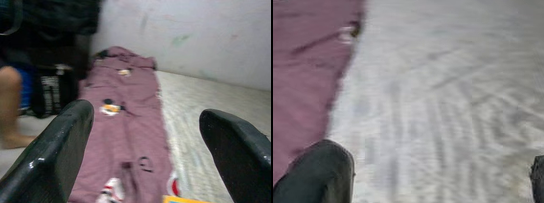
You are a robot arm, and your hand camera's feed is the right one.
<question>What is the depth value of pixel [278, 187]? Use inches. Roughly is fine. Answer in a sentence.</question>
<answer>The distance between the lens and pixel [278, 187] is 3 inches.</answer>
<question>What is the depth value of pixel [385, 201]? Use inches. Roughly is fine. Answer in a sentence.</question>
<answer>The distance between the lens and pixel [385, 201] is 22 inches.</answer>
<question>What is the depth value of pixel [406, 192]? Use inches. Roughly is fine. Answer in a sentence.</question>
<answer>The distance between the lens and pixel [406, 192] is 23 inches.</answer>
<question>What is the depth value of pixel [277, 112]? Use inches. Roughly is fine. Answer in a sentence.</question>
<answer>The distance between the lens and pixel [277, 112] is 26 inches.</answer>
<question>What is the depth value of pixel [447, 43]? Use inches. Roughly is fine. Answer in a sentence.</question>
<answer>The distance between the lens and pixel [447, 43] is 40 inches.</answer>
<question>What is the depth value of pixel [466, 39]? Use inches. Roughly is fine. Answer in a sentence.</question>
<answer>The distance between the lens and pixel [466, 39] is 41 inches.</answer>
